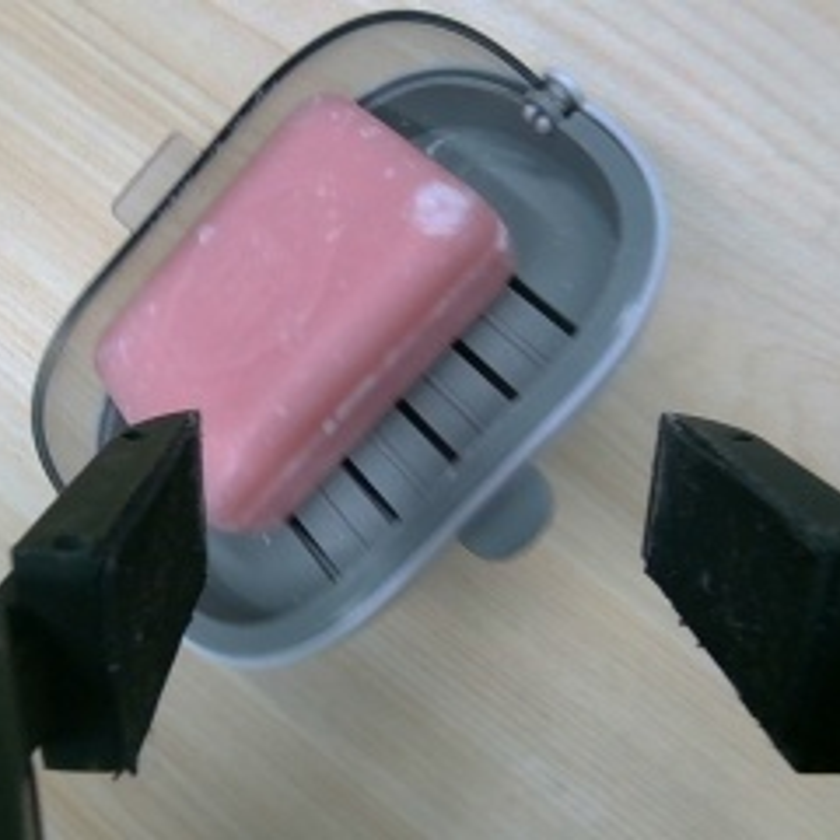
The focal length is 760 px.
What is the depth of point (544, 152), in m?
0.156
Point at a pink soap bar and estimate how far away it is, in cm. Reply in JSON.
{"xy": [341, 264], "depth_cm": 14.3}
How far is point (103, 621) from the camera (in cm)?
6.8
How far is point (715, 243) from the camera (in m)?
0.185
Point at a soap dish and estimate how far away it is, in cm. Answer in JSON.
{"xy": [439, 481], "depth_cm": 16.1}
